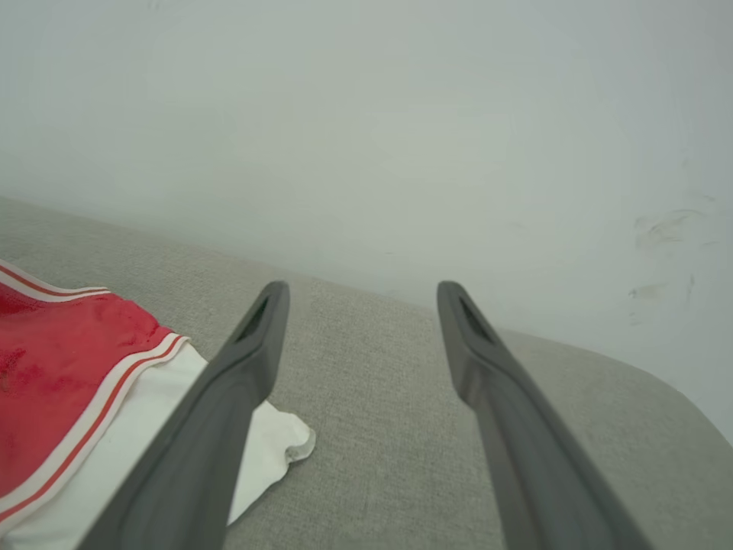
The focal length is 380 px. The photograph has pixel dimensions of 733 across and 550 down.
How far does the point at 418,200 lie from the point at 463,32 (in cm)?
21.0

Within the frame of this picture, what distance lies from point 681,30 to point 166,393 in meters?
0.612

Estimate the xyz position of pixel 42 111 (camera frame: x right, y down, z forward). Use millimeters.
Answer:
(-529, -266, 570)

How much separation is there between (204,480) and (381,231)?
51.1cm

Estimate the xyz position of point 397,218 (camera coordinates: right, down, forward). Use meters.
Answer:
(0.045, -0.084, 0.546)

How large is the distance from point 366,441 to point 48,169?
0.733 m

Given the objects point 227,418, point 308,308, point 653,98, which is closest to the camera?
point 227,418

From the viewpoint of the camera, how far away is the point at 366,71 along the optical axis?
0.469m

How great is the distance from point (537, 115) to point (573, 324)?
0.312 meters

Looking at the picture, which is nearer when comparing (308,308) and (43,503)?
(43,503)

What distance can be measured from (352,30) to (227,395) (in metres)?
0.502

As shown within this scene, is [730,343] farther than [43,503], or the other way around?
[730,343]

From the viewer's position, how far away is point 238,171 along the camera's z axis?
1.817 ft

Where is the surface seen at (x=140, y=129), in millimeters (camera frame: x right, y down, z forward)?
(-348, -224, 553)

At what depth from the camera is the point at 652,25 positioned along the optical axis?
1.312 ft

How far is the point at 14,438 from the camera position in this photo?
18.0cm

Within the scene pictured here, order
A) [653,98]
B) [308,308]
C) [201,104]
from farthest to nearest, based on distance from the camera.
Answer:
[201,104], [653,98], [308,308]

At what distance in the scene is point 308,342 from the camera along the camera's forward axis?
0.300 meters

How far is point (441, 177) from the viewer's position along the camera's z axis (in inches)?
20.09

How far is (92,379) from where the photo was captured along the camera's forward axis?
21.7cm

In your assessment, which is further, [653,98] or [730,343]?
[730,343]

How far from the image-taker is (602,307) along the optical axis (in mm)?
550

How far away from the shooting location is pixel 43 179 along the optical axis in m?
0.625
